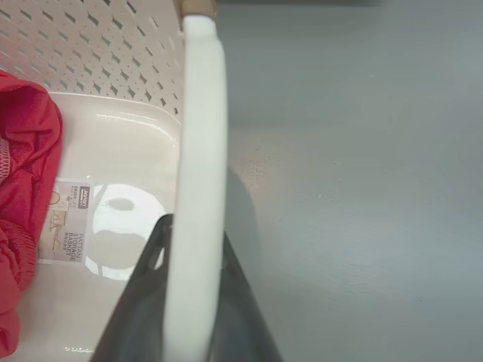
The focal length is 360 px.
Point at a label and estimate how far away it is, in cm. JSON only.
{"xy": [61, 244], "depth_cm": 24.4}
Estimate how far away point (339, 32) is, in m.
0.249
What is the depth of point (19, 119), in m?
0.236
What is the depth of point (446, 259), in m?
0.212
